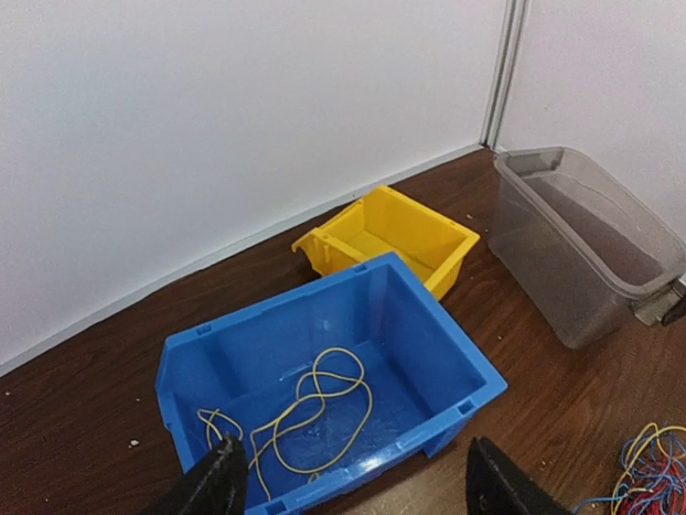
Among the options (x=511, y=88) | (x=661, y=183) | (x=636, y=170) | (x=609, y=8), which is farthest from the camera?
(x=511, y=88)

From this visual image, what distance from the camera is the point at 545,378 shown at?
344 mm

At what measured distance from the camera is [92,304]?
41.6cm

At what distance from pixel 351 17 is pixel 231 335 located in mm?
398

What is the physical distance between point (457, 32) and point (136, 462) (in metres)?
0.725

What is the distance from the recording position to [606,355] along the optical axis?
0.358 m

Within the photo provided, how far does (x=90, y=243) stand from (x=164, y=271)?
0.380 ft

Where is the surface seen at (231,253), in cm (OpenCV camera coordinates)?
(-15.2, -0.6, 49.0)

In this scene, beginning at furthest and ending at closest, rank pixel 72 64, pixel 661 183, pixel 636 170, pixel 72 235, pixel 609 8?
pixel 636 170, pixel 661 183, pixel 609 8, pixel 72 235, pixel 72 64

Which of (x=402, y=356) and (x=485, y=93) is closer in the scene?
(x=402, y=356)

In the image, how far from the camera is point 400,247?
47.7 cm

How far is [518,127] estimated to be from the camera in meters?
0.671

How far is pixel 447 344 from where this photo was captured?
0.875 feet

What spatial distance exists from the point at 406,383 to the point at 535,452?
0.149m

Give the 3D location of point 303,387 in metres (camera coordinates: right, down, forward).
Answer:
(-0.038, 0.126, 0.344)

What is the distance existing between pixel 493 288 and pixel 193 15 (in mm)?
462

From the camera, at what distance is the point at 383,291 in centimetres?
33.5

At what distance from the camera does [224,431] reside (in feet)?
1.011

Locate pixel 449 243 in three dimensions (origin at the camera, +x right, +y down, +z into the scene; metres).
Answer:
(0.121, -0.017, 0.412)

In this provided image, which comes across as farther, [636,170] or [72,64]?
[636,170]

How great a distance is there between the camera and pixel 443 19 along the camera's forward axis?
1.584ft

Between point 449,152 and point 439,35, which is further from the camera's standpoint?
point 449,152

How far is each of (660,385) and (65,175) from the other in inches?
28.48
